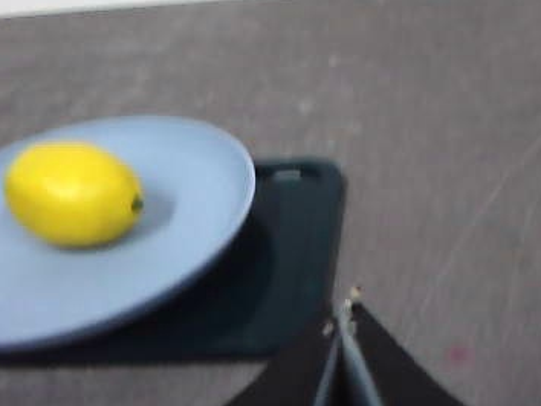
What is the depth value of the spot at (168, 5)? I need it in centimeters.

76.1 cm

Report the depth value at the spot at (54, 200). I need it in centimeters.

36.2 cm

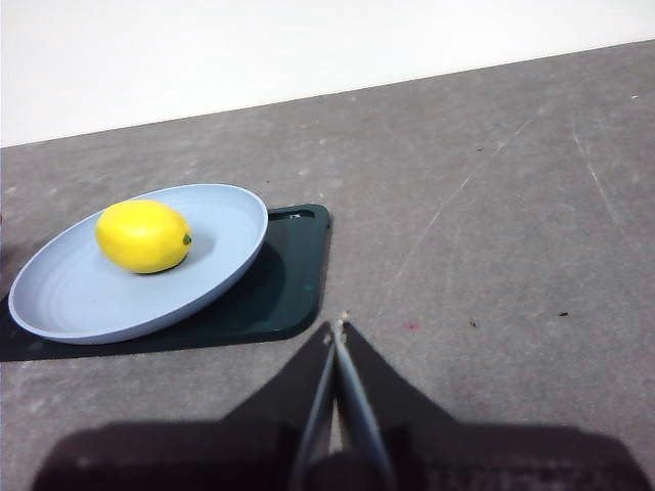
What is the depth value of the spot at (396, 323)? I need it in centimeters.

29.3 cm

Report the depth value at the spot at (66, 294). I need it in centimeters.

36.4 cm

